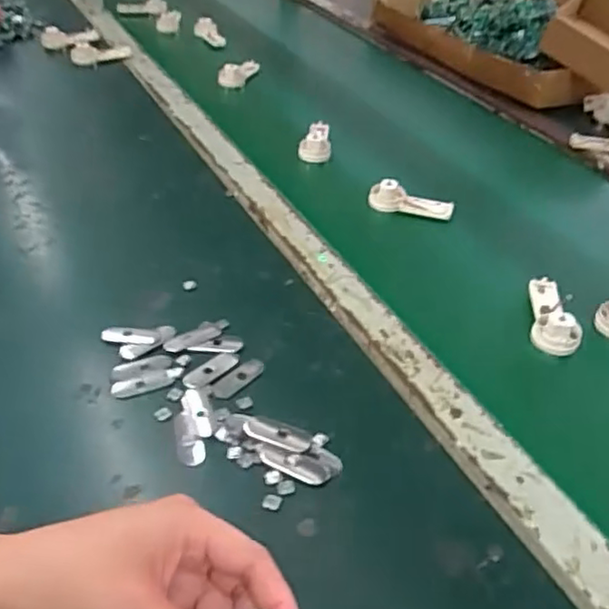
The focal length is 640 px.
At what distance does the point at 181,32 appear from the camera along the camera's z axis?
1141mm

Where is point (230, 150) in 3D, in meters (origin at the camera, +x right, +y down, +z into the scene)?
(-0.093, -0.194, 0.805)

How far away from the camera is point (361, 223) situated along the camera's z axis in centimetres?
73.0

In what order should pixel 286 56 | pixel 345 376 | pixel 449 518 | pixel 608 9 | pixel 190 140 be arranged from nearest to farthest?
pixel 449 518, pixel 345 376, pixel 190 140, pixel 608 9, pixel 286 56

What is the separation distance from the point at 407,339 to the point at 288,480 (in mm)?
173

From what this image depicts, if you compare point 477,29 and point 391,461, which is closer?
point 391,461

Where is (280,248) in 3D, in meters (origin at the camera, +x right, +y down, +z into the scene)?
(-0.024, -0.058, 0.663)

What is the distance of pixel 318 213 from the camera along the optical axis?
2.497 ft

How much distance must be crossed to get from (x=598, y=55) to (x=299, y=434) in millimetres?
720

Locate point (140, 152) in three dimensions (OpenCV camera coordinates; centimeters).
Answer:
(-21.8, -20.1, 85.2)

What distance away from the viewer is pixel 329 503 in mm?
441

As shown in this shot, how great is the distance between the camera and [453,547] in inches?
16.29

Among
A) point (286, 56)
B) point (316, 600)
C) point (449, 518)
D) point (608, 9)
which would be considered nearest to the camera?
point (316, 600)

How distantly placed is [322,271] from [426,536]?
0.28 m

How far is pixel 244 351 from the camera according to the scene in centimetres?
54.5

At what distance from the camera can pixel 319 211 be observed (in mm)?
763

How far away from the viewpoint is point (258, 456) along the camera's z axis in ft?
1.53

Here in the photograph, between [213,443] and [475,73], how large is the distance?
2.466ft

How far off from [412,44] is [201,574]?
100.7 centimetres

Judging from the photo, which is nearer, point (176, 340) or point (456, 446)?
point (456, 446)

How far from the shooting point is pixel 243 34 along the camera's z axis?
1.19 metres

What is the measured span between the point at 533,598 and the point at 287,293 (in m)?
0.33

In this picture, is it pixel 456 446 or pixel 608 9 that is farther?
pixel 608 9
